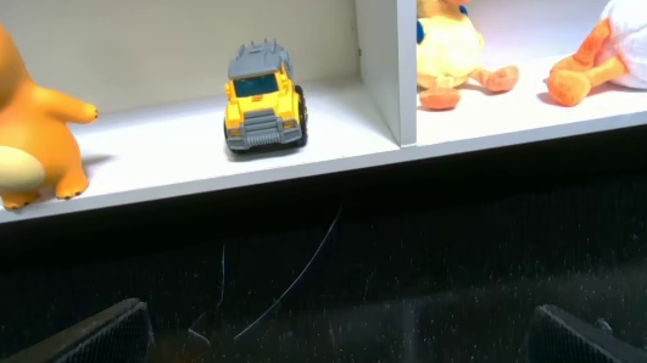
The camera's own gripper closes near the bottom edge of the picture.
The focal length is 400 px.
the yellow plush duck located at (449, 35) distance from fingertips	32.7 centimeters
the yellow truck distance from fingertips	22.6 centimeters
